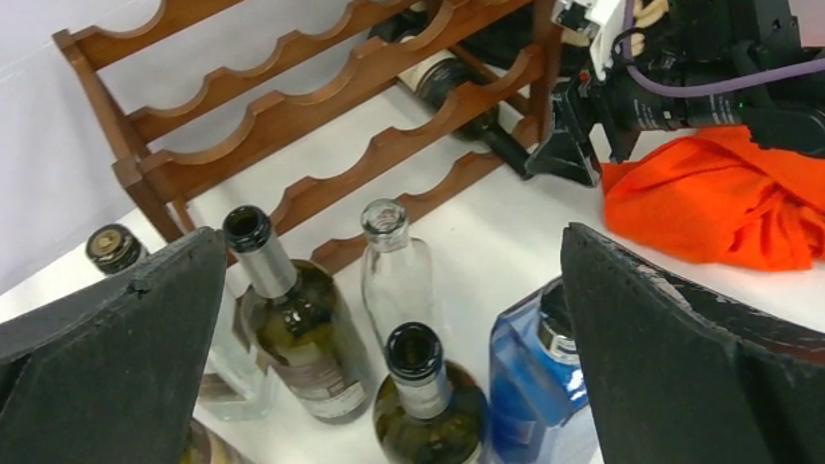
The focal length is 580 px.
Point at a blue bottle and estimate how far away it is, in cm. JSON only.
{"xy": [531, 392], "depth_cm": 29.6}
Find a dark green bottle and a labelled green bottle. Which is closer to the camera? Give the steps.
Dark green bottle: at (417, 405), depth ≈ 30.8 cm
Labelled green bottle: at (290, 312), depth ≈ 39.5 cm
Compare the depths: 30.8 < 39.5
Closer to the camera: dark green bottle
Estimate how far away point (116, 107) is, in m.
0.560
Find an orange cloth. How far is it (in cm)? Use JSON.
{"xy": [745, 198], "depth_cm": 56.6}
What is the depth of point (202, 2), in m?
0.579
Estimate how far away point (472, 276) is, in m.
0.622
